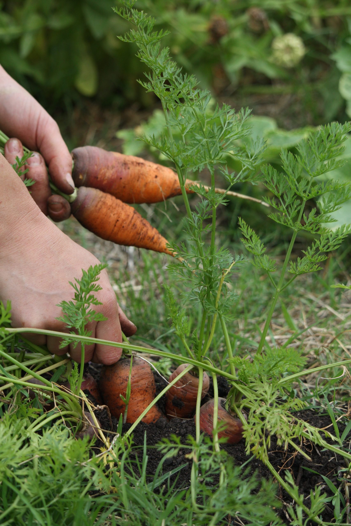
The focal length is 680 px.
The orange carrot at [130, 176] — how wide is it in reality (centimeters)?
about 4.1 centimeters
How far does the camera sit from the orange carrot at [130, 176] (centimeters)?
about 60.9 centimeters
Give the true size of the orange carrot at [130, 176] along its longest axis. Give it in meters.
about 0.175 meters
